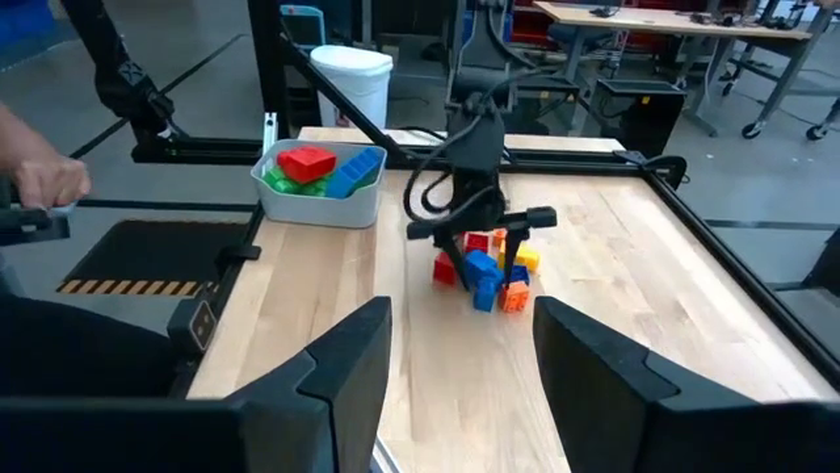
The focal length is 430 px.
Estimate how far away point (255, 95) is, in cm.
333.1
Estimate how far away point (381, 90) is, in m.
2.344
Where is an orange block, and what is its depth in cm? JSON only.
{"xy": [515, 293], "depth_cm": 53.9}
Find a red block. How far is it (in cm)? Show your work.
Position in the image: (307, 162)
Endpoints: (283, 170), (335, 157)
Apparent size = √((335 - 283)² + (170 - 157)²) = 54 px
True size ≈ 8.3 cm
Depth = focal length × true size / apparent size = 430 × 8.3 / 54 = 66.1 cm
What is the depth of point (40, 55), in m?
3.866
